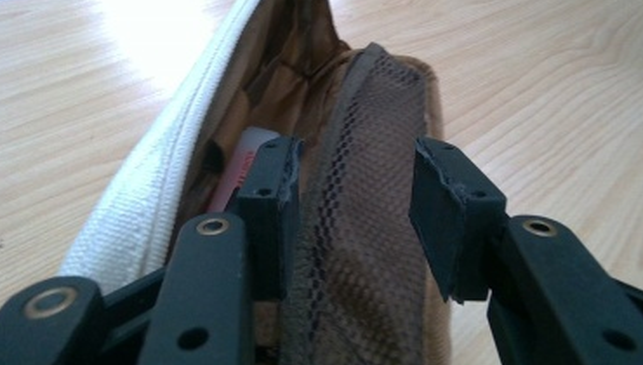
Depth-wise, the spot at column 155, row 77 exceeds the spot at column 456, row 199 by 8 in.
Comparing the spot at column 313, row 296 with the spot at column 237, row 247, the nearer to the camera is the spot at column 237, row 247.
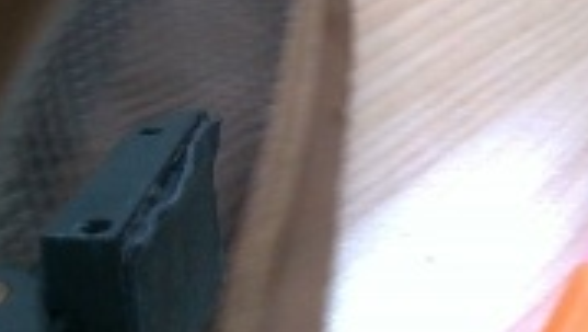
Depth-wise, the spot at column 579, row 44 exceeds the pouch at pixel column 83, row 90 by 3 in.
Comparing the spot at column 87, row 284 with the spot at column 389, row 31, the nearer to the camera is the spot at column 87, row 284.
